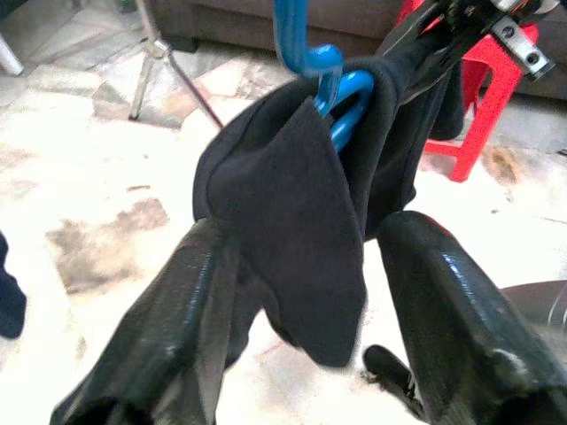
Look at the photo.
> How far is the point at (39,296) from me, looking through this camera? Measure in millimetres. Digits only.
837
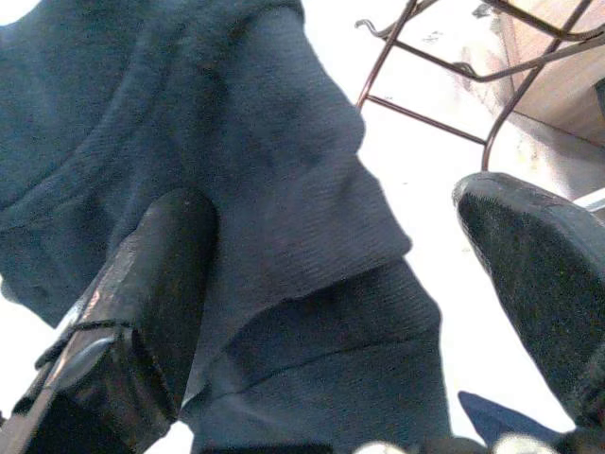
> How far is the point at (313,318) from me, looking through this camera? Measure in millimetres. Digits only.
88
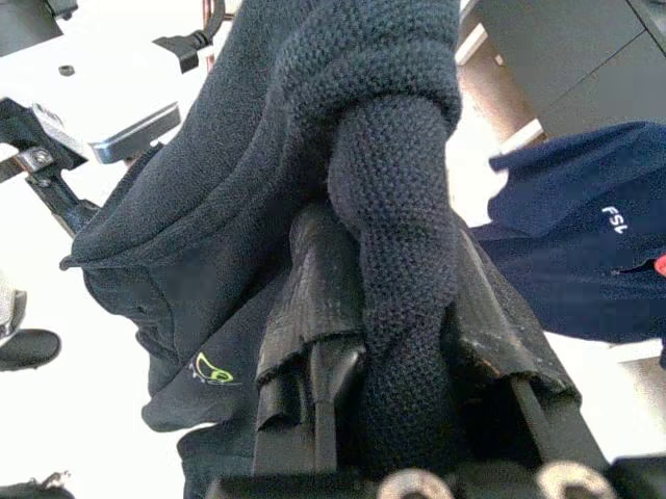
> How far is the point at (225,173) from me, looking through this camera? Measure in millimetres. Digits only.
99
